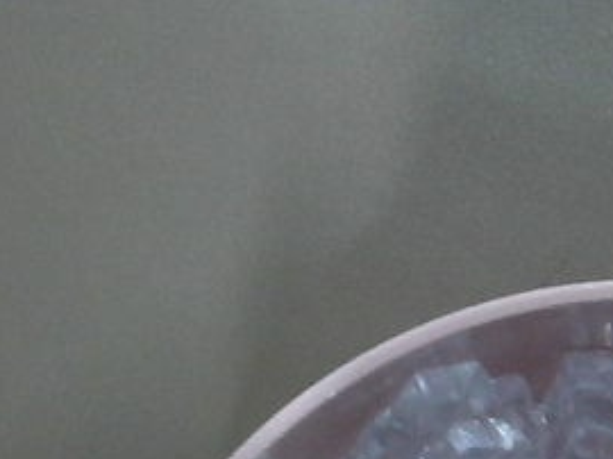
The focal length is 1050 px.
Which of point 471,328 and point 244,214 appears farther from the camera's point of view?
point 244,214

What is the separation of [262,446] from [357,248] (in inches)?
4.21

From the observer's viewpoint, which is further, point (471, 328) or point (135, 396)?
point (135, 396)

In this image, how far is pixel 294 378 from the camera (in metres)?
0.281

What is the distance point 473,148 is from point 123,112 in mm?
95

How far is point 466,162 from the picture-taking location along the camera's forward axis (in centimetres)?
28.1

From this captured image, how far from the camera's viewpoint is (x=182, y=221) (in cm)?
28.8

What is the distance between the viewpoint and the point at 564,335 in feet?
0.660

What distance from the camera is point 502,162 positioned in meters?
0.280

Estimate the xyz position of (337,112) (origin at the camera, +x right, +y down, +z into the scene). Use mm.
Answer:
(8, -31, 286)

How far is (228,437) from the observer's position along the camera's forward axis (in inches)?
11.09

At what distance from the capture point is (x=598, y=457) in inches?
8.72

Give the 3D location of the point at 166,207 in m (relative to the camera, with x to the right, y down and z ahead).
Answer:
(-0.037, -0.006, 0.288)

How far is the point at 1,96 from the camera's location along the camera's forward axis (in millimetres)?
295

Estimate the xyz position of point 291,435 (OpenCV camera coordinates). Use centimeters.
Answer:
(-0.3, 3.7, 19.0)

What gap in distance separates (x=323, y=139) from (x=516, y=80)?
54 mm

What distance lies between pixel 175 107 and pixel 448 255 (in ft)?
0.274

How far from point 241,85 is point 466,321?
0.419 feet

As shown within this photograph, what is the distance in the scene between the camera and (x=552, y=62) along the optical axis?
11.08 inches

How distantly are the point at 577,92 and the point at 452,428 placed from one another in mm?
111
